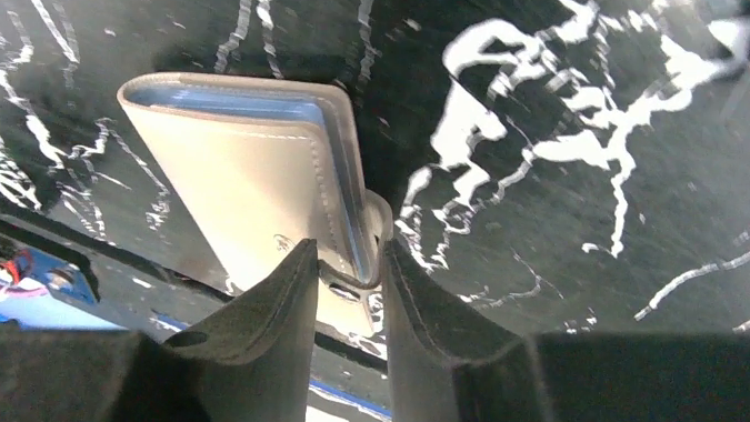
Would lining up on the taupe wallet mean heading right? Return a boolean.
False

The taupe wallet — how far ahead of the fingertips along the approach axis?
1.8 centimeters.

